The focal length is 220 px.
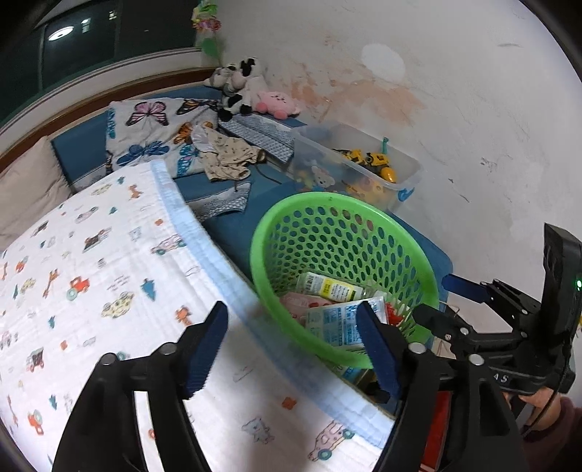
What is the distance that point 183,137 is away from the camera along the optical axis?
0.870 meters

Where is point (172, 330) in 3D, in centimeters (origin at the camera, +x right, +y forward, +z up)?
(-11.8, 19.2, -8.4)

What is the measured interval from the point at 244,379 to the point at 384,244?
310 millimetres

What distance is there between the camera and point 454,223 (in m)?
0.702

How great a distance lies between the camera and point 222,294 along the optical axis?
228mm

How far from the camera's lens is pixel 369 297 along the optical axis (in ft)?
1.340

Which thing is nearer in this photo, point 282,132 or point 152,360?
point 152,360

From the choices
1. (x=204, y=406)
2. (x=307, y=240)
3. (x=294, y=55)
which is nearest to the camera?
(x=204, y=406)

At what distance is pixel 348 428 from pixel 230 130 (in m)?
1.225

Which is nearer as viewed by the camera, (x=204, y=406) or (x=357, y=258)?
(x=204, y=406)

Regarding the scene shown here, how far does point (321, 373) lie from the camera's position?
18.5 cm

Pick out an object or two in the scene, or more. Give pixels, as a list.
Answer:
- cartoon-print blanket (91, 291)

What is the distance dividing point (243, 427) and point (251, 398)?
3.0cm

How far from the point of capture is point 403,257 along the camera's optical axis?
1.118 feet

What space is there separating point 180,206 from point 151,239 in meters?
0.074

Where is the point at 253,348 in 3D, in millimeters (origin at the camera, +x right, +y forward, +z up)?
(-35, 196, -97)

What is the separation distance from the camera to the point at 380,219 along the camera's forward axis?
1.178ft

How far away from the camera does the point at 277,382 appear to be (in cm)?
17.7
